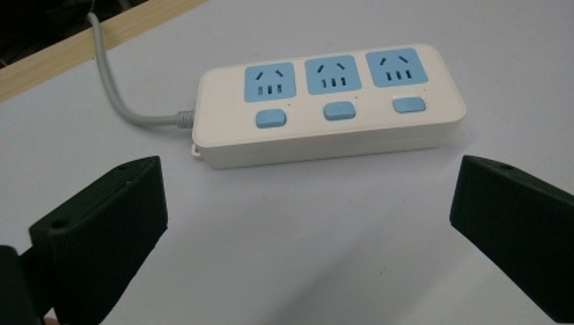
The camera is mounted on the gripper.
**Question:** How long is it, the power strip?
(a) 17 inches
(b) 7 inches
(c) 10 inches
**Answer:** (b) 7 inches

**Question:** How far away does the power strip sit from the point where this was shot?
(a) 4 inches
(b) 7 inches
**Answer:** (b) 7 inches

